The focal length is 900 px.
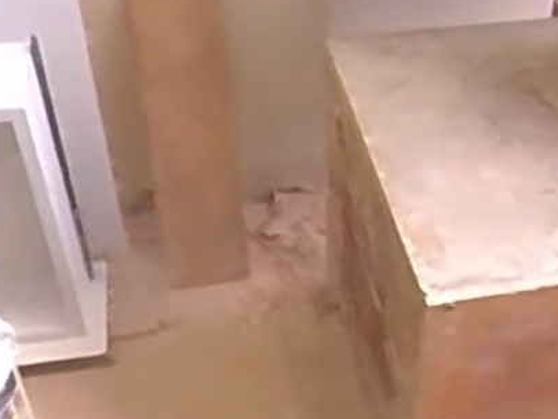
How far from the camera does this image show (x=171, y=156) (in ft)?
4.965

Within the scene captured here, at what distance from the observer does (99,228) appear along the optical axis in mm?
1527

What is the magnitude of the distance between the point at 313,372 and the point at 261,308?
0.581ft

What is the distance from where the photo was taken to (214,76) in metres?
1.454

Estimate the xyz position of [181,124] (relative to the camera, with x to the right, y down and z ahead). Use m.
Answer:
(-0.153, -0.135, 1.491)

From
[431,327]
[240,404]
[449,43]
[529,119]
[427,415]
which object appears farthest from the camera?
[240,404]

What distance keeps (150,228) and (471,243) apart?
0.762 m

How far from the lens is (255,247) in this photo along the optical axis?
5.326 feet

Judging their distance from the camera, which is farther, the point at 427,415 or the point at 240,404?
the point at 240,404

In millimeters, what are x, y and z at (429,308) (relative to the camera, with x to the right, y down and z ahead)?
(147, 97, 874)

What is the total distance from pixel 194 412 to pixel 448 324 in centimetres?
61.2

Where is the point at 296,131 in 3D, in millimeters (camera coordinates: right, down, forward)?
(31, -129, 1521)

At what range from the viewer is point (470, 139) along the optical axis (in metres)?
1.062

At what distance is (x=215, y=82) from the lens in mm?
1457

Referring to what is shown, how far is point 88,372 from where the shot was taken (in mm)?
1438

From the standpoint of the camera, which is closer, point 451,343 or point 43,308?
point 451,343

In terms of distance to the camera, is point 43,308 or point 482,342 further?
point 43,308

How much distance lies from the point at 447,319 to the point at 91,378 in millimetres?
726

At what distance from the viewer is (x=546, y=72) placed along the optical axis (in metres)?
1.147

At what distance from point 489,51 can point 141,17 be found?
1.841 feet

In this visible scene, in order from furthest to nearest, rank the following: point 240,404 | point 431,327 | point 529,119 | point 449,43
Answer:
1. point 240,404
2. point 449,43
3. point 529,119
4. point 431,327

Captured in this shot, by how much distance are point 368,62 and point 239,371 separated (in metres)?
0.542

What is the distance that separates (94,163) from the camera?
1447 millimetres
